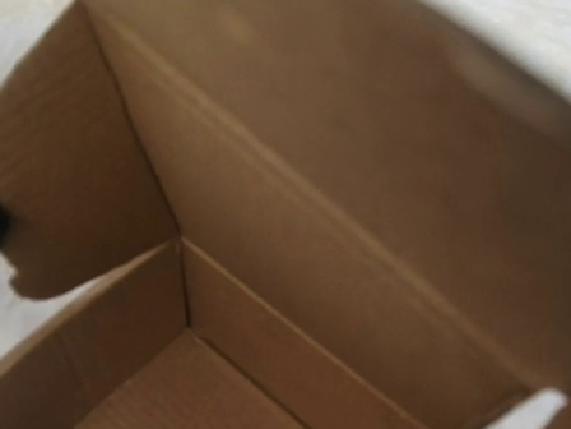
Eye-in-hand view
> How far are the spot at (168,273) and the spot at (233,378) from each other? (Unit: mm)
50 millimeters
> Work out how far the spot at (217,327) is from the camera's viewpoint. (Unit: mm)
216 millimeters
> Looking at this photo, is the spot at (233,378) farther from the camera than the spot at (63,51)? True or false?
true
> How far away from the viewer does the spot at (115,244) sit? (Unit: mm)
175 millimeters
